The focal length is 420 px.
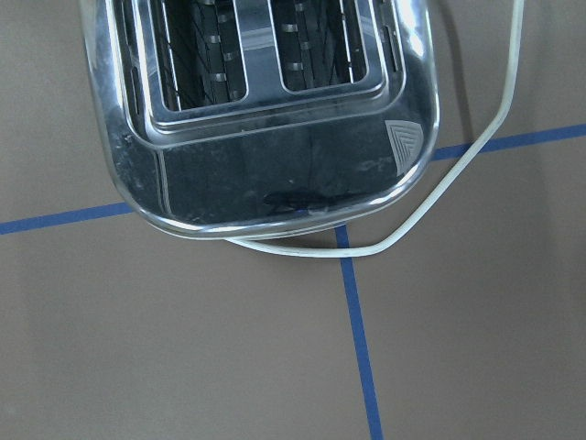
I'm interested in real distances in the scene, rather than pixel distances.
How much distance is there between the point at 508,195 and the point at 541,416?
0.188 metres

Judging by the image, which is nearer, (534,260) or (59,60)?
(534,260)

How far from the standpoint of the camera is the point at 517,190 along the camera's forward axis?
1.198 feet

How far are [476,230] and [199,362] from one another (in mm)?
265

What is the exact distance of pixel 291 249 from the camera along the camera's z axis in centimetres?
36.4

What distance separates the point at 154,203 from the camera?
189 millimetres

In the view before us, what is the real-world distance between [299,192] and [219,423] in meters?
0.269

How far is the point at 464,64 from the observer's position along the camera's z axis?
371 mm

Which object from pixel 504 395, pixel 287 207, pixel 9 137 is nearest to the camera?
pixel 287 207

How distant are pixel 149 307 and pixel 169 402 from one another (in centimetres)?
8.4

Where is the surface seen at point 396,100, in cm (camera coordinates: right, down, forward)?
(4.5, -5.3, 18.6)

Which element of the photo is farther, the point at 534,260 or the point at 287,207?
the point at 534,260

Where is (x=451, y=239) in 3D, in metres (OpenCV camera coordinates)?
(0.136, 0.015, 0.365)

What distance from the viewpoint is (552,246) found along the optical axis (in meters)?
0.362

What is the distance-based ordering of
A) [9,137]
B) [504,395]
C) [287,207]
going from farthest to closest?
[9,137], [504,395], [287,207]

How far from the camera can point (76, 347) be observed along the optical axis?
374 millimetres

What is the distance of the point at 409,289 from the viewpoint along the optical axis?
0.365 m

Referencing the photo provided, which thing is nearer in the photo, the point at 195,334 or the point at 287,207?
the point at 287,207

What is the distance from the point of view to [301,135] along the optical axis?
0.186 m

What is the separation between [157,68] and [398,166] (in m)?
0.117

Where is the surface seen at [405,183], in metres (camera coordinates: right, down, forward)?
(0.049, -0.017, 0.185)

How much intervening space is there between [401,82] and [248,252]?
223 mm

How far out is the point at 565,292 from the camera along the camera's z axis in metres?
0.360
